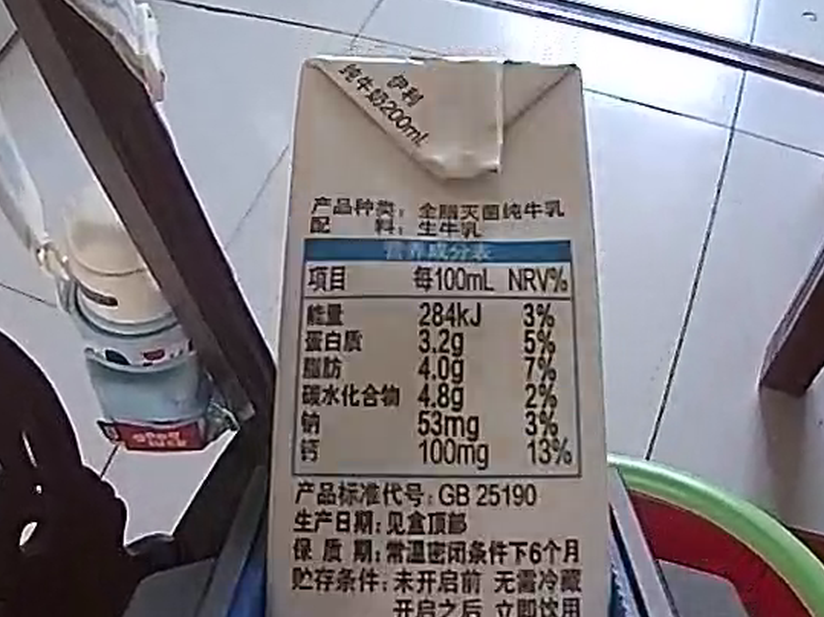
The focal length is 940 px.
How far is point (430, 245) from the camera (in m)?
0.110
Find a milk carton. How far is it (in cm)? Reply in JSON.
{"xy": [437, 509], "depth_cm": 9.8}
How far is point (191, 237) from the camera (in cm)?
41.8
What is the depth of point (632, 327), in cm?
113.2
